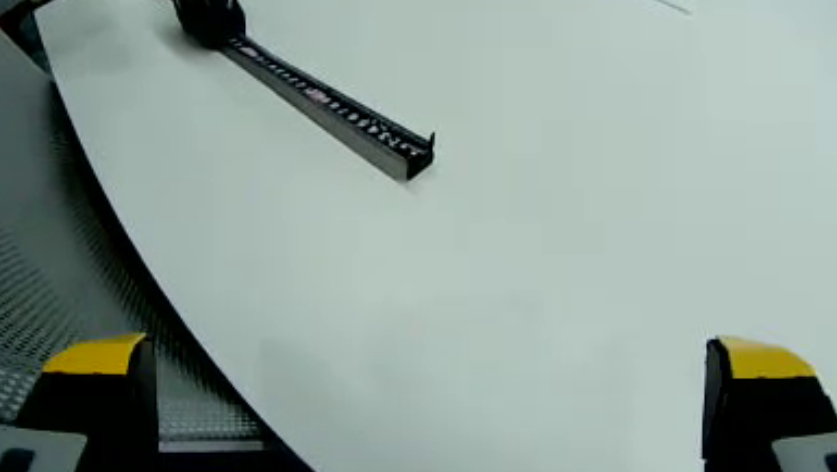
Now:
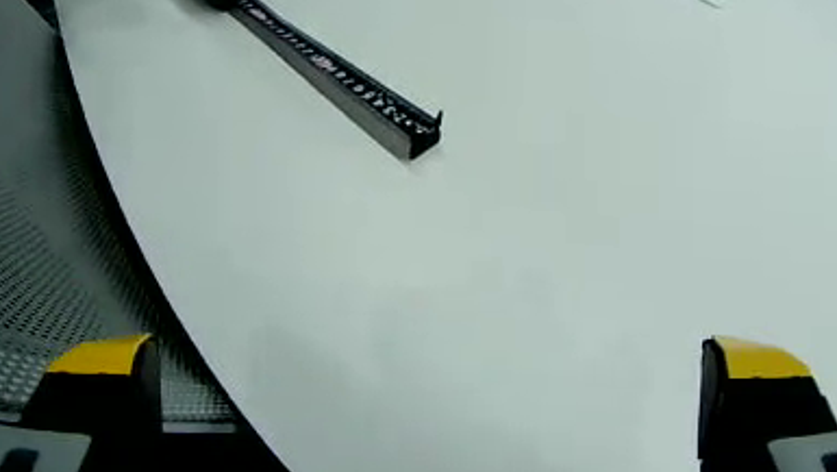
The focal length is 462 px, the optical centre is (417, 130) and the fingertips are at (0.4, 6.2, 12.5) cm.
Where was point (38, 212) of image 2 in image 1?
[46, 244]
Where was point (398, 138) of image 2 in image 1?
[395, 161]
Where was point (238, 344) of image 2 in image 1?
[250, 361]
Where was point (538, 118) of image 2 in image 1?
[523, 133]
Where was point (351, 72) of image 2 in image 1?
[344, 102]
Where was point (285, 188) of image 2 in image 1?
[289, 214]
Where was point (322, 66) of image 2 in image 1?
[316, 98]
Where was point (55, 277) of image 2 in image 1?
[68, 305]
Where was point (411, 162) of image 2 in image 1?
[407, 182]
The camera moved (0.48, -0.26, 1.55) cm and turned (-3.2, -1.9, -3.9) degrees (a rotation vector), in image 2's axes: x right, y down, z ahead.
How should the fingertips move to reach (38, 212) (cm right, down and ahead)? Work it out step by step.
Same point in image 1: (46, 244)
Lens distortion: too large to triangulate
Depth by eye: about 20.6 cm
Right of the camera: about -22.9 cm
Down from the camera: about 5.0 cm
From the fingertips = (right, down, depth) - fingertips = (-22.9, 5.0, 20.6) - (0.4, 6.2, 12.5) = (-23.3, -1.2, 8.1) cm
If I closed now, would that point be between the fingertips? no
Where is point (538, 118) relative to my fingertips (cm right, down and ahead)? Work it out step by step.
Same point in image 1: (523, 133)
Lens distortion: small
Corrected for the turn = (523, 133) rotated by (3.2, 1.9, 3.9) degrees = (540, 115)
Disparity in y = 115 - 118 = -3 px, too small to triangulate
Depth by eye: about 30.7 cm
Right of the camera: about 8.2 cm
Down from the camera: about -0.8 cm
From the fingertips = (right, down, depth) - fingertips = (8.2, -0.8, 30.7) - (0.4, 6.2, 12.5) = (7.8, -7.0, 18.2) cm
If I closed now, would that point be between the fingertips? no
